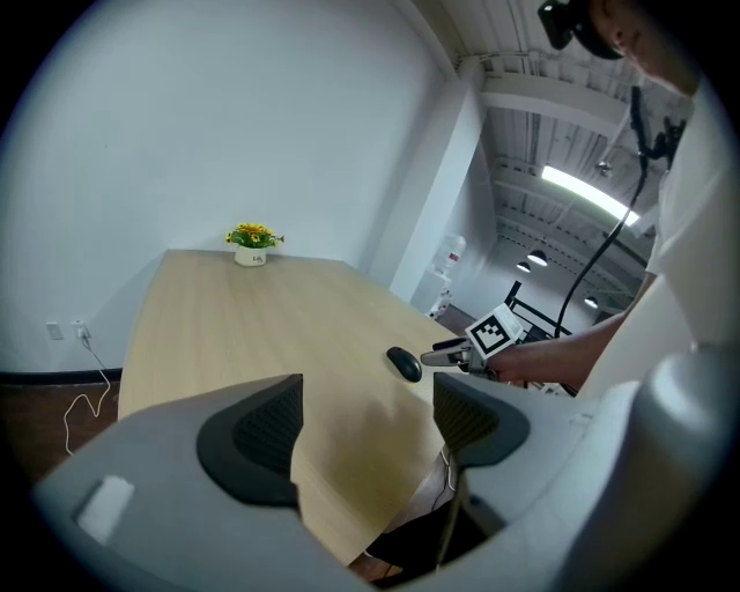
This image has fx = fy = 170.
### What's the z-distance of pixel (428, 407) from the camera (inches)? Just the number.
13.4

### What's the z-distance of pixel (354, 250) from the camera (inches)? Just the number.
47.7

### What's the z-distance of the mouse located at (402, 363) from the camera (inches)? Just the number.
16.5

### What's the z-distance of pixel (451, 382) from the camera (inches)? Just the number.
2.9

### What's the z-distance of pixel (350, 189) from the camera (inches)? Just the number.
36.6

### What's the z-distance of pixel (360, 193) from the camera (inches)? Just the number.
39.1

